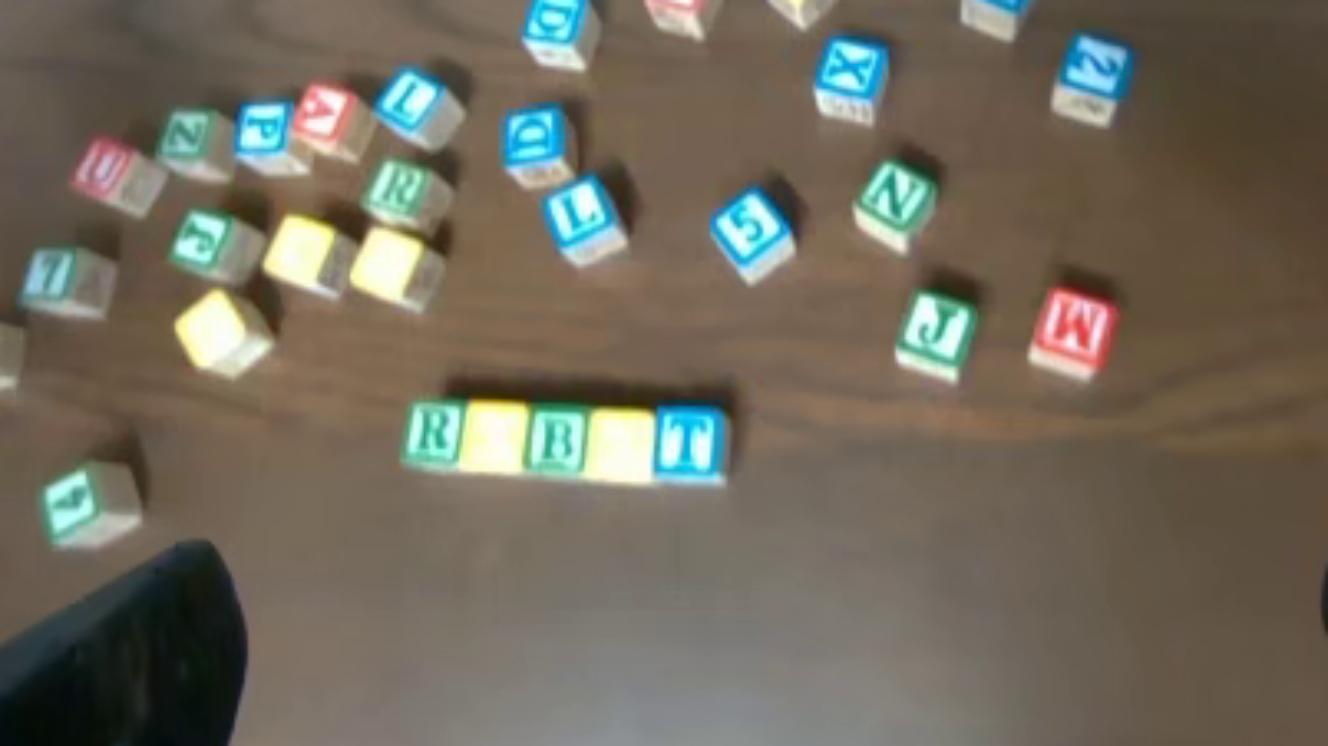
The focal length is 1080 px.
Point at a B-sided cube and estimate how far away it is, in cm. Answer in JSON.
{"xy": [1088, 90], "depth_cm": 51.1}
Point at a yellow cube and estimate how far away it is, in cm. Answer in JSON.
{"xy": [619, 424], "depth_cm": 49.1}
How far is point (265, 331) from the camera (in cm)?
55.8
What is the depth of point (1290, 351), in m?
0.49
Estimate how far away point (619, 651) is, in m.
0.49
